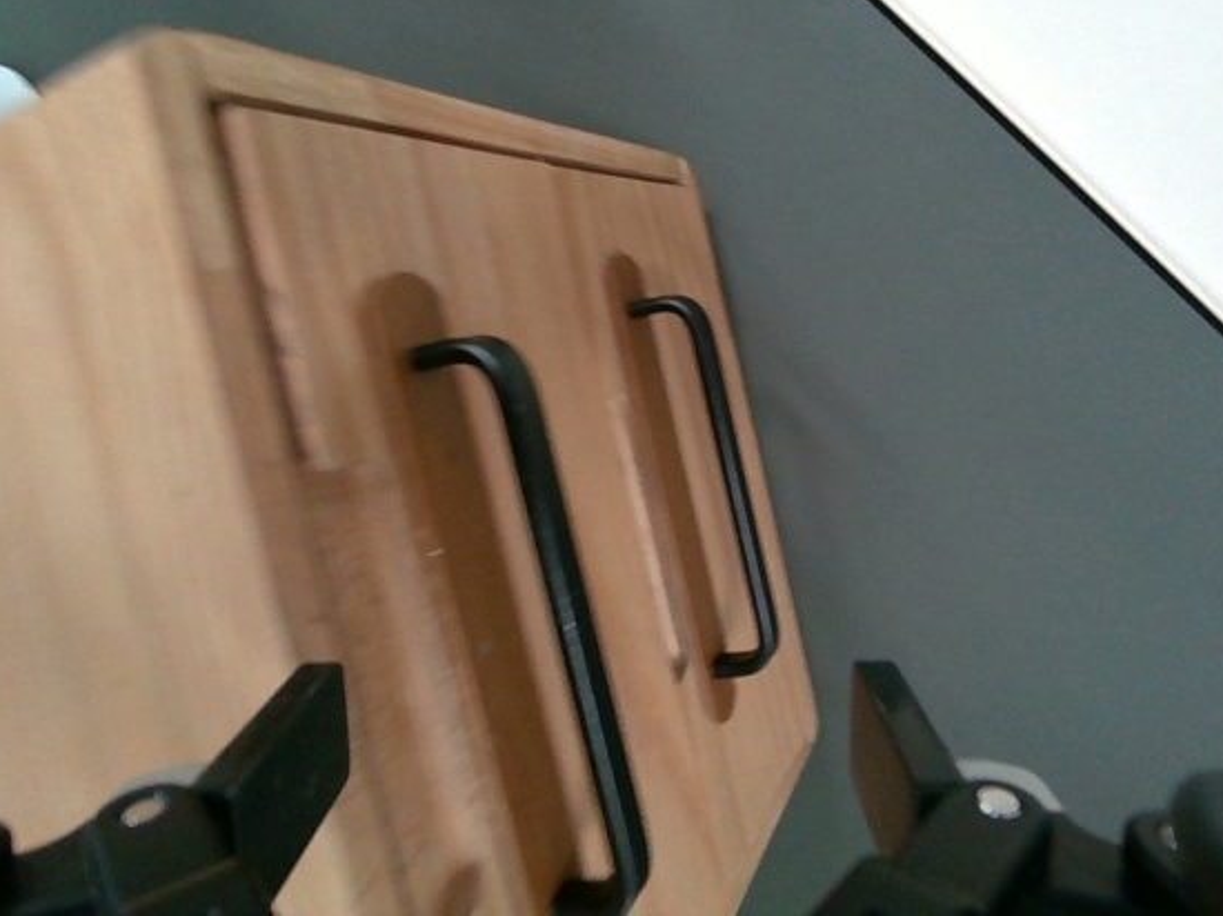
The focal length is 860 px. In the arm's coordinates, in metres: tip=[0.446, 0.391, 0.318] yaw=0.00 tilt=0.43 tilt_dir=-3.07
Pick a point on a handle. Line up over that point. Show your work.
Handle: at (625, 843)
Going straight down, the gripper lands at: (891, 387)
Error right in the image ≈ -0.023 m
Error up in the image ≈ -0.081 m
Image right, in the arm's axes = (cos(yaw), sin(yaw)) = (cos(0.00), sin(0.00)) = (1.000, 0.000)
Image up, in the arm's axes = (-sin(yaw), cos(yaw)) = (0.000, 1.000)
Move = error right · image right + error up · image up = -0.023 · (1.000, 0.000) + (-0.081) · (0.000, 1.000) = (-0.023, -0.081) m
Goal = tip + move = (0.446, 0.391) + (-0.023, -0.081) = (0.423, 0.310) m
Length of the move = √((-0.023)² + (-0.081)²) = 0.084 m
Lined up before the move (within 0.02 m)? 0.084 ≥ 0.02, so no
